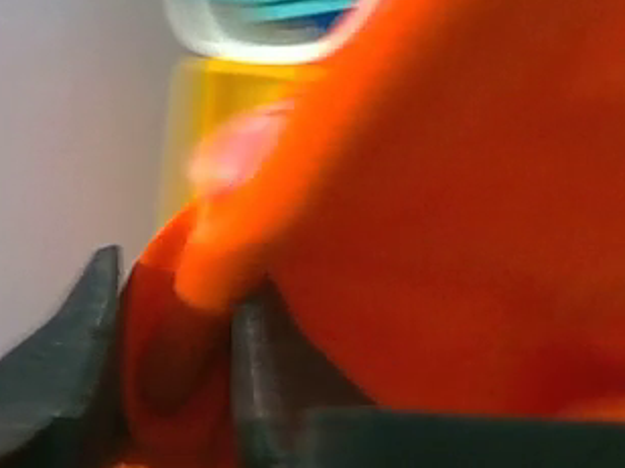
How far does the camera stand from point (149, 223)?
76.4 centimetres

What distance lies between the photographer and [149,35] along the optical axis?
0.738 meters

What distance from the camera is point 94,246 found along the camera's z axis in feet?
2.378

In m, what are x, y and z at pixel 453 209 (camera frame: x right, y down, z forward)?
(0.031, -0.006, 0.181)

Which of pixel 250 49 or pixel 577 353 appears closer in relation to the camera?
pixel 577 353

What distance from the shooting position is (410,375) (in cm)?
19.1

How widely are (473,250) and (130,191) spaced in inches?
23.47

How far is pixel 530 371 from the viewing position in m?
0.207

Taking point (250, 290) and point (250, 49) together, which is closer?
point (250, 290)

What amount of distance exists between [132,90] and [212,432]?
64.3 centimetres

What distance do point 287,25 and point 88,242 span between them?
27.0cm

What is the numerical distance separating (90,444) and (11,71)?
0.639 metres

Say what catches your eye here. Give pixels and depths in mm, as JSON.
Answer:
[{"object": "shorts", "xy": [563, 140], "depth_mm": 185}]

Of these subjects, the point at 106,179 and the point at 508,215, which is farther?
the point at 106,179

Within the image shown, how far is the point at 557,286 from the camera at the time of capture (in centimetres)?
20.1

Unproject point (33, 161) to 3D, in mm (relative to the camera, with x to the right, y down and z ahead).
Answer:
(-244, -63, 673)

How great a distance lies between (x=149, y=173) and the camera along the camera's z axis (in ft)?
2.483

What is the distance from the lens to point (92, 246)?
0.723 meters
